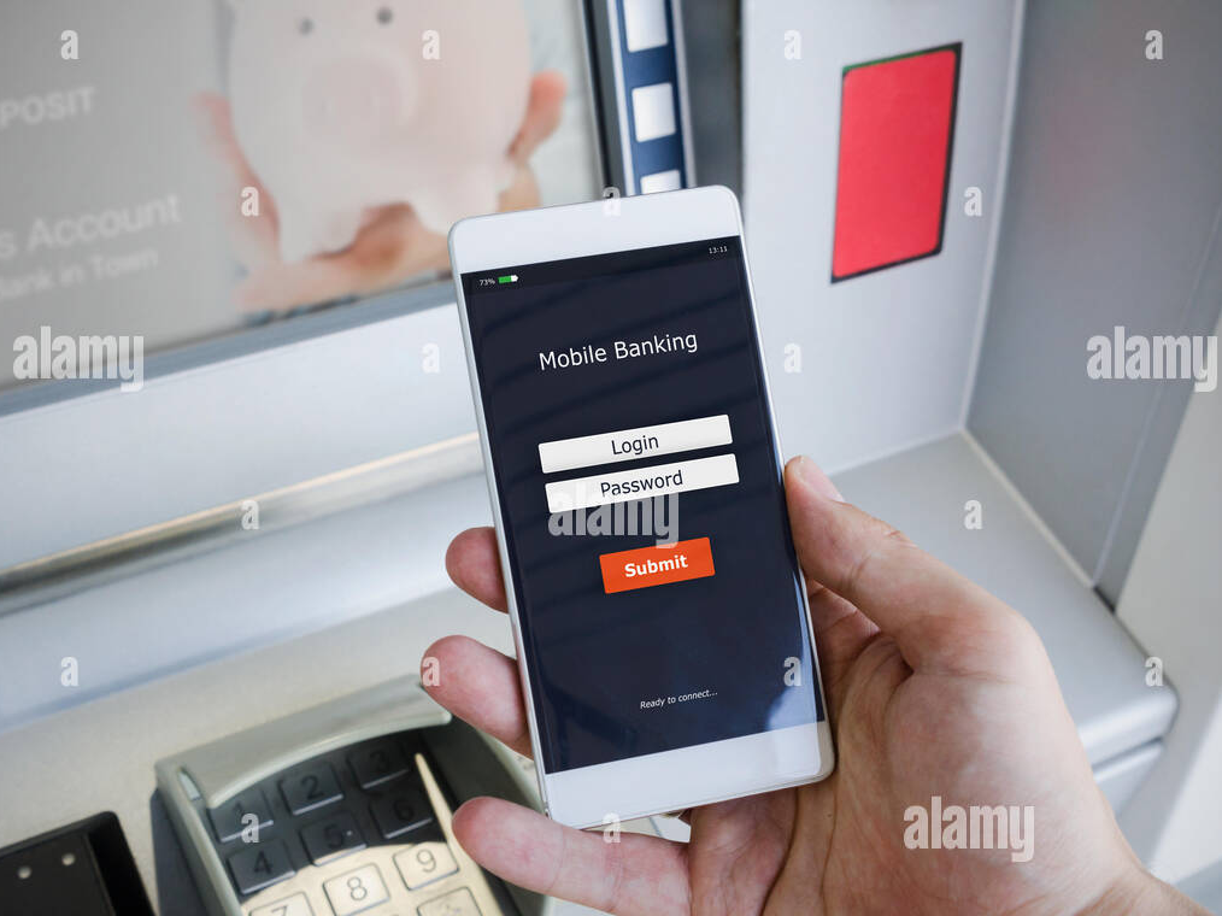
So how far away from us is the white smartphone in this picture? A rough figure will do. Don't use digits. seventeen inches
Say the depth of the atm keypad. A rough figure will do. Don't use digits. seventeen inches
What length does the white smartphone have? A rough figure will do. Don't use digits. six inches
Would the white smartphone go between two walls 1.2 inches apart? no
